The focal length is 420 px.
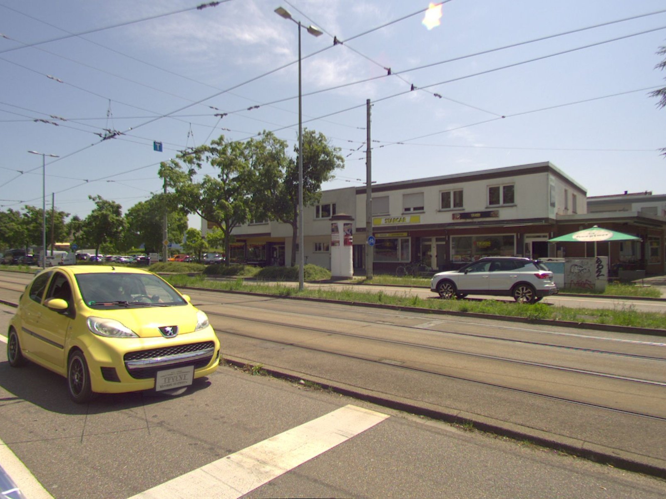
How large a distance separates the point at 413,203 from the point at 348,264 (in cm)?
788

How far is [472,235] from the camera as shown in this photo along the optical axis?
30300 millimetres

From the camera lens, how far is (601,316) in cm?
1020

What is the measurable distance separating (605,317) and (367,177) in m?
17.2

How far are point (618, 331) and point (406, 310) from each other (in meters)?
4.76

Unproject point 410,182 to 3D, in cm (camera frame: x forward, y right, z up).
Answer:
(3113, 568, 479)

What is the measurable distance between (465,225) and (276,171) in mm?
13295

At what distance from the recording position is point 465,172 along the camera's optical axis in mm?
28606

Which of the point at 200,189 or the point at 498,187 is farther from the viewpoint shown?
the point at 200,189

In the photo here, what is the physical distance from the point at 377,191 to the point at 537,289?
2024 cm

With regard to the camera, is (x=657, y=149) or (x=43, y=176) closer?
(x=657, y=149)

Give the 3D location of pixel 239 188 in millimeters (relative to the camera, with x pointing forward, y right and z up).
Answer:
(35065, -8051, 5114)

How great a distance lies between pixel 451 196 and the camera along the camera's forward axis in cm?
2936

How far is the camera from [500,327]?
9373mm

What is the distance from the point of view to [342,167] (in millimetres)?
29555

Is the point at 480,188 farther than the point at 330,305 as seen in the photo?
Yes

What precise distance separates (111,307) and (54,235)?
70416mm

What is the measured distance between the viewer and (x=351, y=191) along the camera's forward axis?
113 ft

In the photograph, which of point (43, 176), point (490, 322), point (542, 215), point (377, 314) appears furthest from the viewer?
point (43, 176)

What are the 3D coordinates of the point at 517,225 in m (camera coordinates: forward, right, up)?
(26.45, 11.32, 1.45)

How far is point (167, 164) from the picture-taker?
33.7 metres

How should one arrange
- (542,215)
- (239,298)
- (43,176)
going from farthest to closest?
(43,176), (542,215), (239,298)

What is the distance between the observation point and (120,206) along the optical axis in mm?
52370
